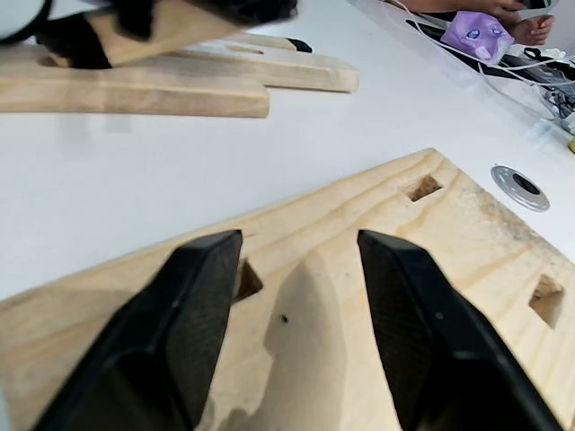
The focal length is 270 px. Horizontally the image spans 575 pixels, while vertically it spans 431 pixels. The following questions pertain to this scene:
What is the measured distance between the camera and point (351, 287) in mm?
104

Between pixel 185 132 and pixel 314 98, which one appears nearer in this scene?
pixel 185 132

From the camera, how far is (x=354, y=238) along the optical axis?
0.120 metres

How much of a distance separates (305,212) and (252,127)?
9.8 centimetres

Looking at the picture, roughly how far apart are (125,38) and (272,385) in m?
0.184

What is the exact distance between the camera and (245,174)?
158 mm

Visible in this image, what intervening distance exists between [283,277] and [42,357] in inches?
2.66

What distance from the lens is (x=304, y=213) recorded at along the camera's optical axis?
0.396 feet

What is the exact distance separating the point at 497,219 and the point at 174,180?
18.6 cm

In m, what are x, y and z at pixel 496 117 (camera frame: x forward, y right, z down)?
(0.381, 0.286, -0.157)

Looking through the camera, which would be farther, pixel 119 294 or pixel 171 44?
pixel 171 44

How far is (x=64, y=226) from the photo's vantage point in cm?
10.8

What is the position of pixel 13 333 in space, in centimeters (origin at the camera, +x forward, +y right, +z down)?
(6.6, -6.8, 2.6)

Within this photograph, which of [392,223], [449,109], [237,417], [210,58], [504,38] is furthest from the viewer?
[504,38]

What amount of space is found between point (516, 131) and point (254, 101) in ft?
1.242

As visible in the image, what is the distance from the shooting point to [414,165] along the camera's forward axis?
0.577 feet

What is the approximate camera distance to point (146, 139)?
151 mm

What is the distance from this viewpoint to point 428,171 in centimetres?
17.6

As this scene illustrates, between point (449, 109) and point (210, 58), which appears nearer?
point (210, 58)

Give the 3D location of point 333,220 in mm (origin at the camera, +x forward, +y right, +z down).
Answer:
(123, 19, -4)

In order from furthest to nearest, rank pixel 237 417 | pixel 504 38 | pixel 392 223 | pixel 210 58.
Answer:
pixel 504 38 > pixel 210 58 > pixel 392 223 > pixel 237 417

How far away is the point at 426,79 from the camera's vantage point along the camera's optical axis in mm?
387

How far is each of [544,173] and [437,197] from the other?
0.812ft
